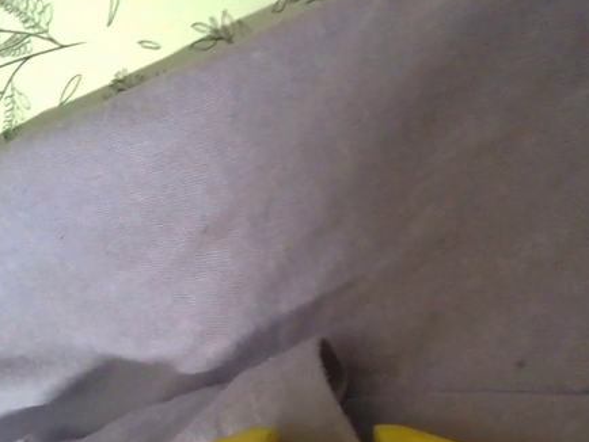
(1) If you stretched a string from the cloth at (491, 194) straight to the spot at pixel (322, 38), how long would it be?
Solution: 1.7 inches
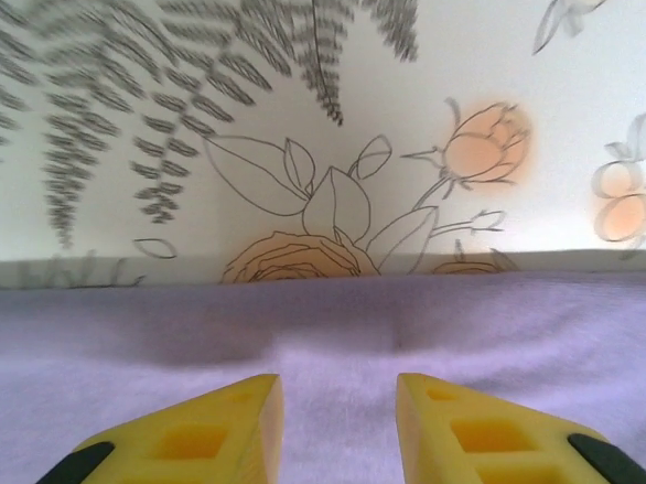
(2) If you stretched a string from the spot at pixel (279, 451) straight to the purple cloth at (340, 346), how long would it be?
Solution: 1.0 inches
